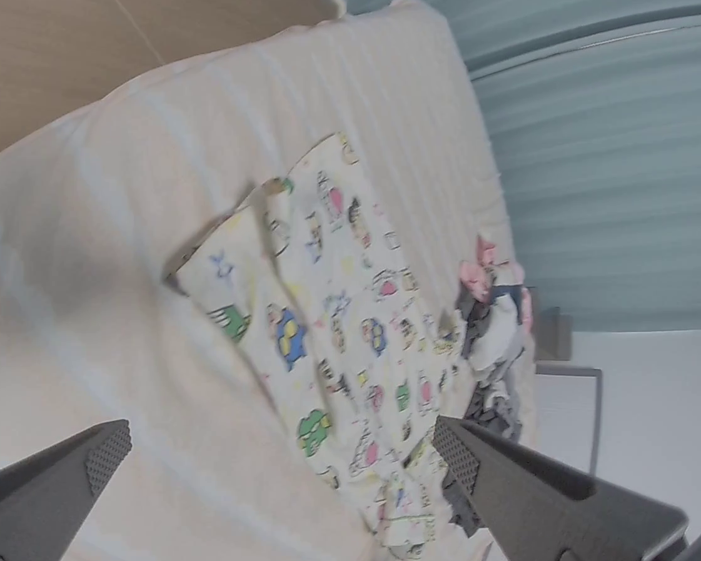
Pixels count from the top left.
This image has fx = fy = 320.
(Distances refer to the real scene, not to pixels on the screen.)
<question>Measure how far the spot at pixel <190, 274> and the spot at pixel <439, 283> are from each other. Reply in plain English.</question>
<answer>The direct distance between the spot at pixel <190, 274> and the spot at pixel <439, 283> works out to 50.1 centimeters.</answer>
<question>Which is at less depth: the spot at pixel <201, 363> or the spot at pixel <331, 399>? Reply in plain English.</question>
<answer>Looking at the spot at pixel <201, 363> and the spot at pixel <331, 399>, what sits nearer the lens is the spot at pixel <201, 363>.</answer>
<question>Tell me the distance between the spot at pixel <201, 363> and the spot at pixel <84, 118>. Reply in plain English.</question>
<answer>From the spot at pixel <201, 363> to the spot at pixel <84, 118> it is 19.4 centimeters.</answer>
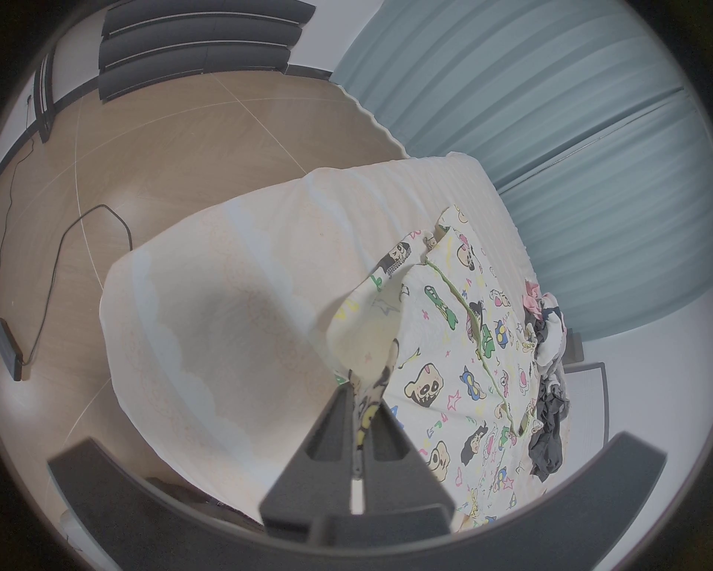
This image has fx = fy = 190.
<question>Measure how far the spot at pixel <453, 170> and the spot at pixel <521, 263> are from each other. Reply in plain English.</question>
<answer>The direct distance between the spot at pixel <453, 170> and the spot at pixel <521, 263> works out to 56.1 centimeters.</answer>
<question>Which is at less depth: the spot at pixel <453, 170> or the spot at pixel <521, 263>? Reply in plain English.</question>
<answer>Looking at the spot at pixel <453, 170> and the spot at pixel <521, 263>, what sits nearer the lens is the spot at pixel <453, 170>.</answer>
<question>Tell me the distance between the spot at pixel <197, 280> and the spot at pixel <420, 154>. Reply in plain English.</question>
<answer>From the spot at pixel <197, 280> to the spot at pixel <420, 154> it is 170.2 centimeters.</answer>
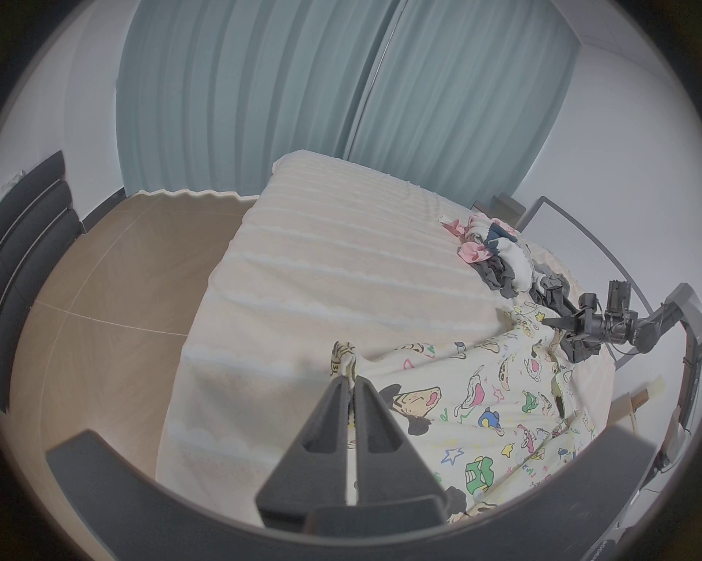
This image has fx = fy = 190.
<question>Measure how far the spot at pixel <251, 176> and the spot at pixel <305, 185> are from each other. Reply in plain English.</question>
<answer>The direct distance between the spot at pixel <251, 176> and the spot at pixel <305, 185> works out to 91.4 centimeters.</answer>
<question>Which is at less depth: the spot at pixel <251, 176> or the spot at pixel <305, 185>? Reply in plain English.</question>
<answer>Looking at the spot at pixel <251, 176> and the spot at pixel <305, 185>, what sits nearer the lens is the spot at pixel <305, 185>.</answer>
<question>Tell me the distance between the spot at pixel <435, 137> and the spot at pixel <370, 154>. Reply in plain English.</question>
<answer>From the spot at pixel <435, 137> to the spot at pixel <370, 154> it is 48.4 centimeters.</answer>
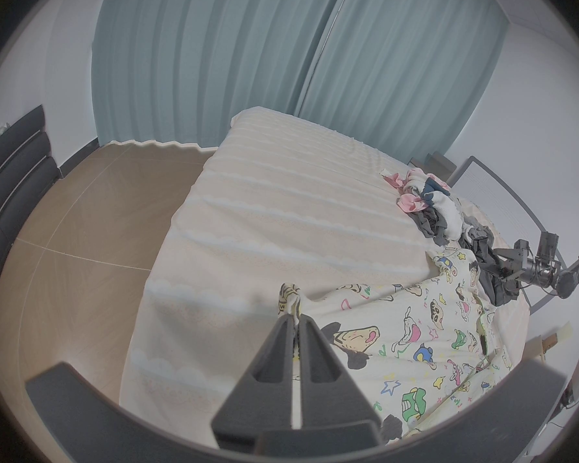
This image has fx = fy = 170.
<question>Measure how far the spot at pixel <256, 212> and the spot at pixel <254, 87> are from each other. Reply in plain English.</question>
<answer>The direct distance between the spot at pixel <256, 212> and the spot at pixel <254, 87> works out to 114.3 centimeters.</answer>
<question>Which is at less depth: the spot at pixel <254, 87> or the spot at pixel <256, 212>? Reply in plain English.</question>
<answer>Looking at the spot at pixel <254, 87> and the spot at pixel <256, 212>, what sits nearer the lens is the spot at pixel <256, 212>.</answer>
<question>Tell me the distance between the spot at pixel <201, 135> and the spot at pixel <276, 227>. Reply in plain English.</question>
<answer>From the spot at pixel <201, 135> to the spot at pixel <276, 227> it is 131.1 centimeters.</answer>
